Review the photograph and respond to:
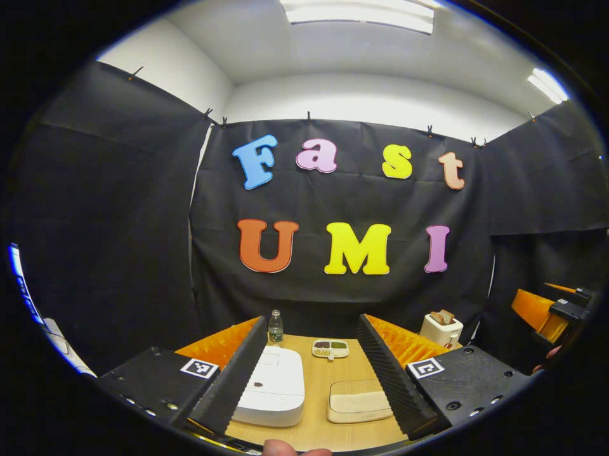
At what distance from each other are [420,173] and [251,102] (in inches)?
59.23

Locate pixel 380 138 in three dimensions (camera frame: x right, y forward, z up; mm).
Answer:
(429, 1000, 591)

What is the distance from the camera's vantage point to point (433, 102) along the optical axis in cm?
115.3

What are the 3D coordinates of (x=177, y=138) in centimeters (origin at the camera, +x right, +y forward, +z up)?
(-71.0, 85.3, 56.0)

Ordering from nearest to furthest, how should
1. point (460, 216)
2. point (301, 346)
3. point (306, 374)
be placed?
point (306, 374) < point (301, 346) < point (460, 216)

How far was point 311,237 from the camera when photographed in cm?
99.5

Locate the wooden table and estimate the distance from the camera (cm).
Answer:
[320,380], 48.8 cm

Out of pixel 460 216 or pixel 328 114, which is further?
pixel 328 114

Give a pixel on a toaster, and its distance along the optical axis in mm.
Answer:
(441, 327), 552 mm

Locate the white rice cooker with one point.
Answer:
(273,386)

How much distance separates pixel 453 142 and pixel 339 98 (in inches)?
37.64

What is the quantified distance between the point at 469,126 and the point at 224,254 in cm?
203.0

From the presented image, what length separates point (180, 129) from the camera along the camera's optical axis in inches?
33.59

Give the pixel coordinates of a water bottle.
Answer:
(275, 326)

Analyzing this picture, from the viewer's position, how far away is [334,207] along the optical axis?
1005mm

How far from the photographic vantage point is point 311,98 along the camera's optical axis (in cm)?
132.0

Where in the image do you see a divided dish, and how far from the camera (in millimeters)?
(330, 348), 705 millimeters

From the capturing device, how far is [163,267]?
0.805 m

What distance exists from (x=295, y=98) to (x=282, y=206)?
1117mm

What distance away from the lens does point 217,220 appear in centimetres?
102.9

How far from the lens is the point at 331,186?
1.012 metres

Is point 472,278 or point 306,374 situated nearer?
point 306,374
